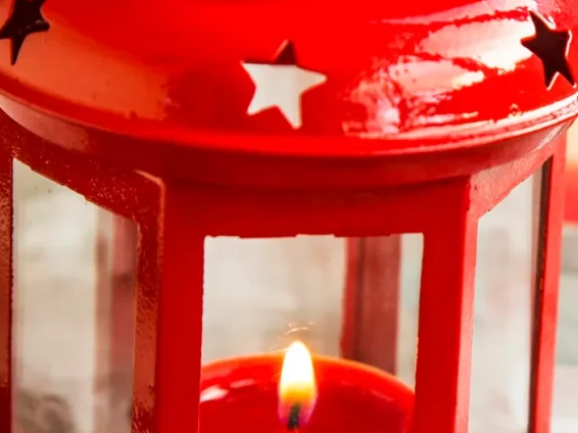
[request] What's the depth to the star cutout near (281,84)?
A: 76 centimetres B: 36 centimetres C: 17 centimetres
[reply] B
